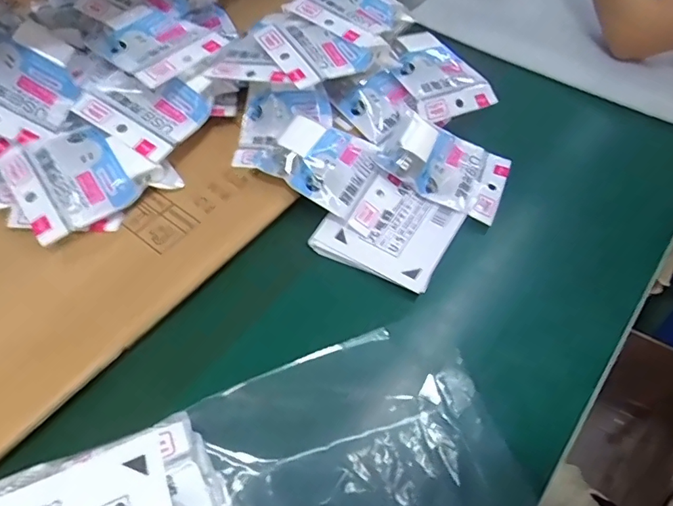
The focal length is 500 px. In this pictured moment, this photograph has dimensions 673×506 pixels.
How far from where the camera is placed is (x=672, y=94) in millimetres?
573

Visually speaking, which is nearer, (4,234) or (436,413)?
(436,413)

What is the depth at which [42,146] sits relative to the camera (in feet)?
1.516

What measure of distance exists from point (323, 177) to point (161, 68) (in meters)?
0.184

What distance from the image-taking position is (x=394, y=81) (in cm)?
53.9

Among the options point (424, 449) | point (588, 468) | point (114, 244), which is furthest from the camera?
point (588, 468)

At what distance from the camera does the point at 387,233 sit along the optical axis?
469mm

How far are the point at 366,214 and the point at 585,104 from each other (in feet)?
0.967

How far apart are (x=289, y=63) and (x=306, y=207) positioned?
5.71 inches

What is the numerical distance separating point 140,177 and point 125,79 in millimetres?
102

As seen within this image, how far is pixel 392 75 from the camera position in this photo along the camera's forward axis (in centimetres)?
53.8

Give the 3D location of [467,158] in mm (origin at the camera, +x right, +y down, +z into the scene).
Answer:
(138, -99, 521)

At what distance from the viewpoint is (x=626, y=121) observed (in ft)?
1.756

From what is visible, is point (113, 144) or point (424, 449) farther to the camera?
point (113, 144)

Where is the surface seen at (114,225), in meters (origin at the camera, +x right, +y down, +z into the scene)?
(-0.201, -0.025, 0.464)

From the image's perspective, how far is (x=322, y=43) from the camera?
1.683 ft

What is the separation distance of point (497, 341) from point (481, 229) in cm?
11.3

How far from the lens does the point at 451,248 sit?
0.465 metres

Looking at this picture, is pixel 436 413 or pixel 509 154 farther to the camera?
pixel 509 154

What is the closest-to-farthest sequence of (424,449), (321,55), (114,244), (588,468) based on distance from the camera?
(424,449)
(114,244)
(321,55)
(588,468)

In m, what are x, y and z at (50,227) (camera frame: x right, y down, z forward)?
(-0.246, -0.022, 0.441)

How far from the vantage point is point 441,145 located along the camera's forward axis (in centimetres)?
51.2

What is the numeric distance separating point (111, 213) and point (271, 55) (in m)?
0.216
